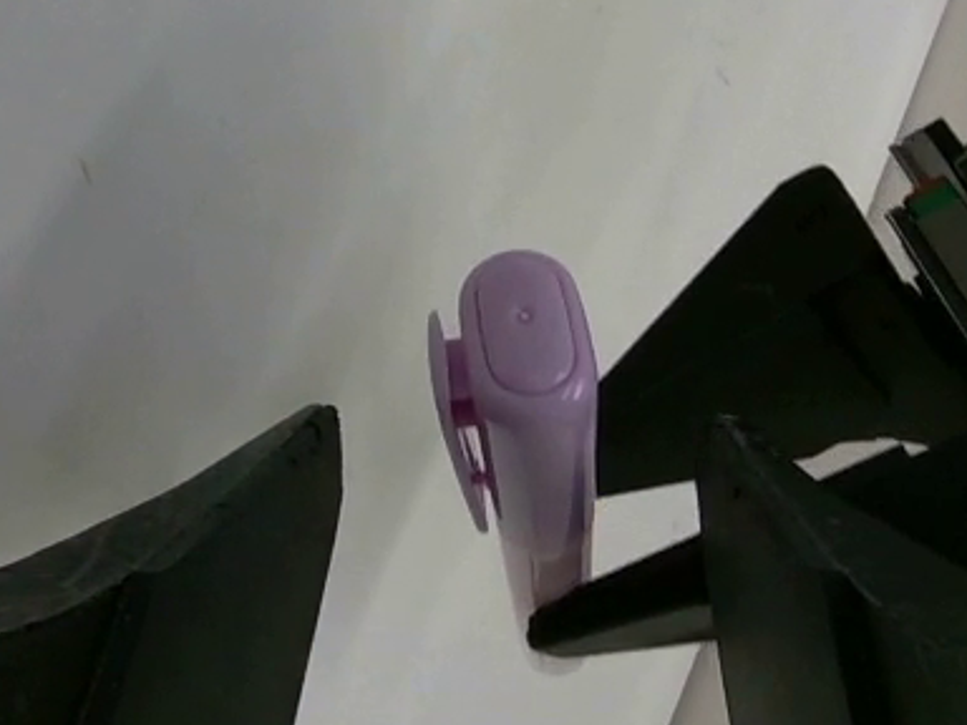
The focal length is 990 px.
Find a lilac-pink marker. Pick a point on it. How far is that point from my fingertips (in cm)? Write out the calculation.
Where the fingertips would meet: pixel (514, 429), depth ≈ 14.9 cm
Lilac-pink marker: pixel (517, 378), depth ≈ 10.9 cm
Ahead = object depth − fingertip depth = 10.9 − 14.9 = -4.0 cm
Right of the fingertips ≈ 0.2 cm
Down from the fingertips ≈ -1.1 cm
Straight-line distance = √(ahead² + right² + down²) = √((-4.0)² + 0.2² + (-1.1)²) = 4.2 cm
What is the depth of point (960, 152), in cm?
16.0
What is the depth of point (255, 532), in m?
0.107
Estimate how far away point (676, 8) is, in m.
0.414
